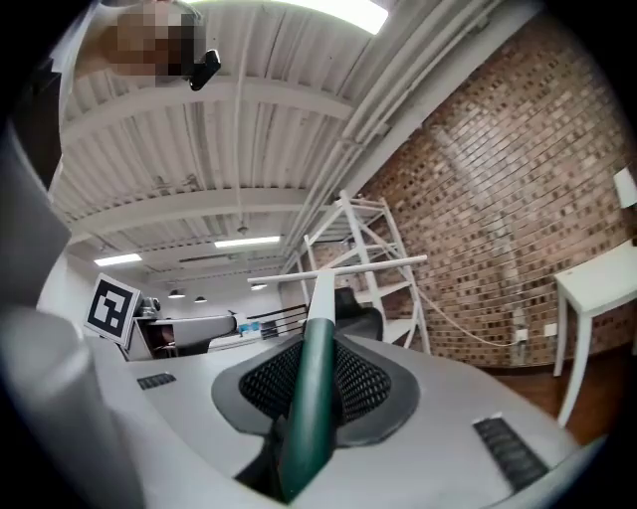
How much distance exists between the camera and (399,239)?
1.45m

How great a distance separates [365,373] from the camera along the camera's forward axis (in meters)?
0.06

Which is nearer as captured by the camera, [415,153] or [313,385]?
[313,385]

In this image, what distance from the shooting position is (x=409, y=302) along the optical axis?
4.747ft

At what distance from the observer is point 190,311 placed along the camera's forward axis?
3.09 metres

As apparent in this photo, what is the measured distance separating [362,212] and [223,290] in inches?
160.18

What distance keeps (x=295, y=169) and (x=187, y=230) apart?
2165 mm

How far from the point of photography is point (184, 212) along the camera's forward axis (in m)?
1.44

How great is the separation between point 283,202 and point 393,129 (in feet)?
5.66

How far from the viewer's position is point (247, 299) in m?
3.89

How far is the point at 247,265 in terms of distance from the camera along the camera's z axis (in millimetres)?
3975

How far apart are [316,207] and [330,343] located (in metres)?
2.52

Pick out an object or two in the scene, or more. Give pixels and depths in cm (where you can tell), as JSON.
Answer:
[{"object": "squeegee", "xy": [321, 319], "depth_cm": 10.9}, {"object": "white shelf rack", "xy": [363, 245]}, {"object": "brick wall", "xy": [517, 189]}]

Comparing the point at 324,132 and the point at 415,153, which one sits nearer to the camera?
the point at 415,153

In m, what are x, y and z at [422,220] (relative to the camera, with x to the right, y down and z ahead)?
(0.961, -0.361, 1.242)

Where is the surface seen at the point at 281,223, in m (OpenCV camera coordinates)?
(-0.821, -0.721, 2.987)

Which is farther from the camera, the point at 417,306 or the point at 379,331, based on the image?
the point at 417,306

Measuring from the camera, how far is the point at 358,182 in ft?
6.26
